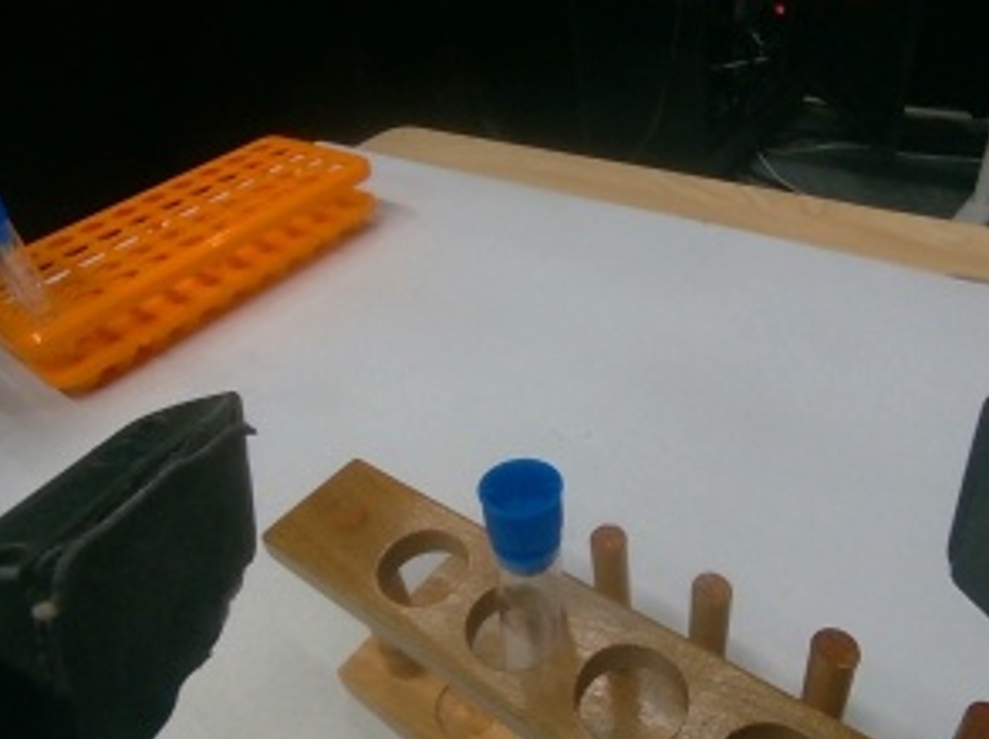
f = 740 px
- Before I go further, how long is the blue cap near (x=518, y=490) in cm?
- 2.2 cm or so.
